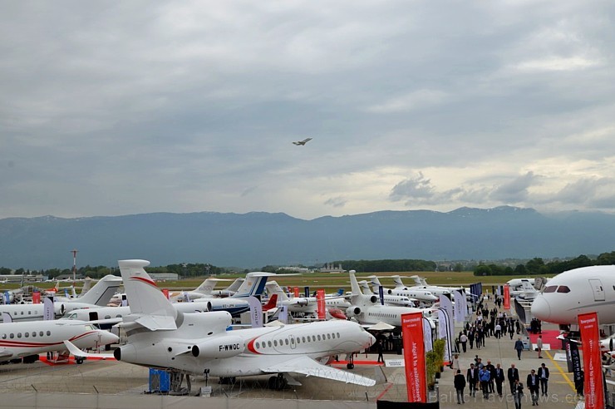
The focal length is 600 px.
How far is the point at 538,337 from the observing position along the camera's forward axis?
115 feet

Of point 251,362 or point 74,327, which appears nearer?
point 251,362

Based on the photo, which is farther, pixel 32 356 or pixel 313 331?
pixel 32 356

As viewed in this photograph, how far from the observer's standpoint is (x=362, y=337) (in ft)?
99.7

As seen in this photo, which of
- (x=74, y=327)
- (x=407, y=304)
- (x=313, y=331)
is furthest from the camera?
(x=407, y=304)

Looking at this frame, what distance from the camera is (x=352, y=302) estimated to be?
52.3m

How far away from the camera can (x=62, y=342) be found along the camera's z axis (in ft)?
109

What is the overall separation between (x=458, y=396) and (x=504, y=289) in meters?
42.8

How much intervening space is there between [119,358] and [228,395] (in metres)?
4.70

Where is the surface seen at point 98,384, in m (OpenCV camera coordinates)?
(-9.72, 8.37, 27.70)

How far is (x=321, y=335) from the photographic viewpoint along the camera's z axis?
2848 centimetres

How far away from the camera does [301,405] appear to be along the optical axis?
54.5ft

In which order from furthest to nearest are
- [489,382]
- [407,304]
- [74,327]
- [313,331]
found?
1. [407,304]
2. [74,327]
3. [313,331]
4. [489,382]

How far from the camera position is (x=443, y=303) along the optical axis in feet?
113

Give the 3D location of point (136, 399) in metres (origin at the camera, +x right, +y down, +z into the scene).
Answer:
(-5.11, 5.83, 17.83)

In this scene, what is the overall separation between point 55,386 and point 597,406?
22.4 m

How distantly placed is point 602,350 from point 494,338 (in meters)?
18.8

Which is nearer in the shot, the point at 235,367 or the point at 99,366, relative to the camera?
the point at 235,367

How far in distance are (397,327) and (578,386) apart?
24237 millimetres

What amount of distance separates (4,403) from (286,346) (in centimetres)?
1180

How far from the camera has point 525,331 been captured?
44250 millimetres

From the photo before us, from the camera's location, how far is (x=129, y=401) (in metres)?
17.7

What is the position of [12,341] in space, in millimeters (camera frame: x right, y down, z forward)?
(-15502, 7194, 31344)
